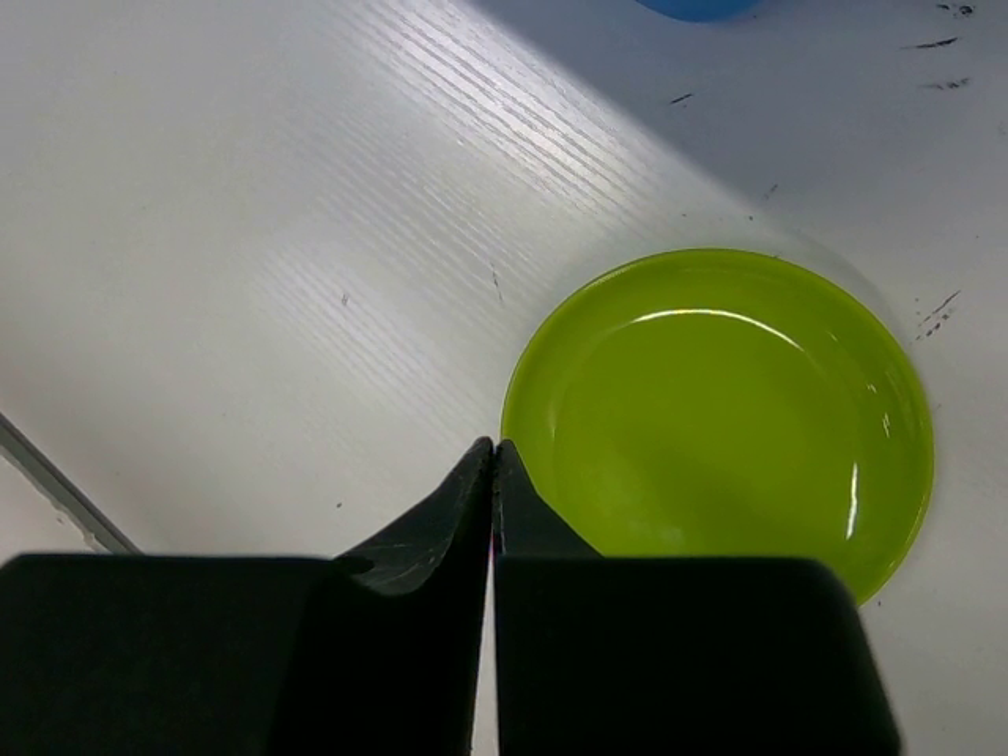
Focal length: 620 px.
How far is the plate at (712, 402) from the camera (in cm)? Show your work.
Real span ≈ 14.8 cm
Opposite edges: (513, 373), (933, 449)
Apparent span = √((933 − 513)² + (449 − 373)²) = 427 px
Distance = focal length × real span / apparent span = 620 × 14.8 / 427 = 21.5 cm
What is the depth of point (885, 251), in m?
0.21
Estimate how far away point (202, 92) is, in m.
0.28
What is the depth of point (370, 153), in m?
0.26
